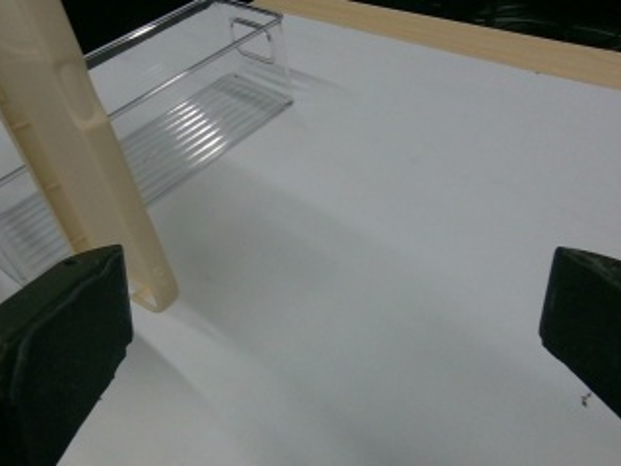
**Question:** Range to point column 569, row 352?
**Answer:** ~85 mm

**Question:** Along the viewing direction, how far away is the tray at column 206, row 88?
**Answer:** ~397 mm

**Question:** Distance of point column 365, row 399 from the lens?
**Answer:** ~194 mm

